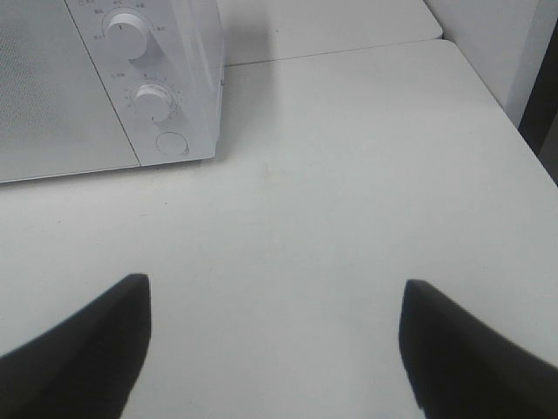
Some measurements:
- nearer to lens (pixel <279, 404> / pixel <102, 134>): Pixel <279, 404>
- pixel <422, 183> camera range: 47.4 cm
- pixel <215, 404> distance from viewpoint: 34.3 cm
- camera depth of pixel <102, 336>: 8.6 cm
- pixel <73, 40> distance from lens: 41.2 cm
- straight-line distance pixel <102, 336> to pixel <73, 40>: 40.1 cm
